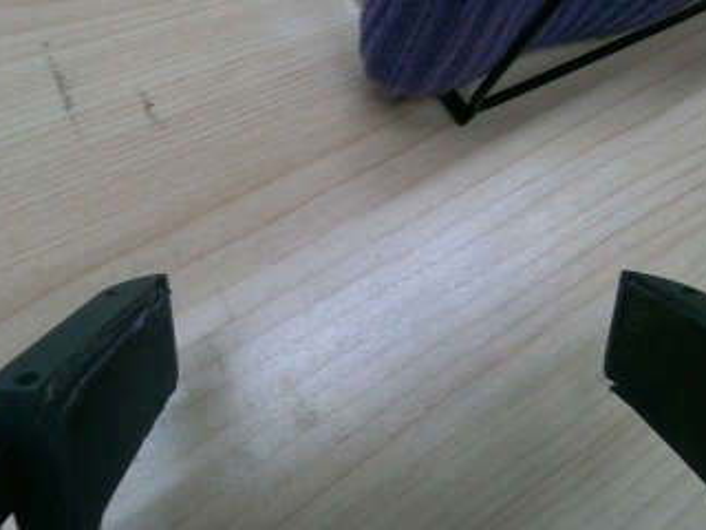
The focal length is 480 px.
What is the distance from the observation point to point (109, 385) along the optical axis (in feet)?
0.23

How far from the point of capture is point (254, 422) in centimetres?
11.3

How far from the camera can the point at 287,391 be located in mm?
117

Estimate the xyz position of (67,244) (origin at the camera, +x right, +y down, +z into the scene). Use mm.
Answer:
(-77, -6, 126)

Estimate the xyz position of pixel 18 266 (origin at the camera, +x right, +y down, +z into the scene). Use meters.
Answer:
(-0.088, 0.000, 0.123)

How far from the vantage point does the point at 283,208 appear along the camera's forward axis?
13.4 centimetres

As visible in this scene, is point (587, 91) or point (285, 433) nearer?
point (285, 433)

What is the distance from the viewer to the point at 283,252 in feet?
0.42

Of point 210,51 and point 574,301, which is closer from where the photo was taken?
point 574,301

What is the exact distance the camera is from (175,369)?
0.308ft

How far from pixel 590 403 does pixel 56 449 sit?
0.12 m

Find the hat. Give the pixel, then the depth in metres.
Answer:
(468, 38), 0.122 metres

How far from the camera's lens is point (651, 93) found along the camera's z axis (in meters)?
0.16

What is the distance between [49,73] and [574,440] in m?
0.18

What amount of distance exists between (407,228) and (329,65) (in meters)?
0.06

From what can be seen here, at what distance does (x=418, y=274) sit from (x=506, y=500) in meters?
0.06

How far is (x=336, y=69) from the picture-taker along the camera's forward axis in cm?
15.3

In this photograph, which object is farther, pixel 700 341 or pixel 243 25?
pixel 243 25
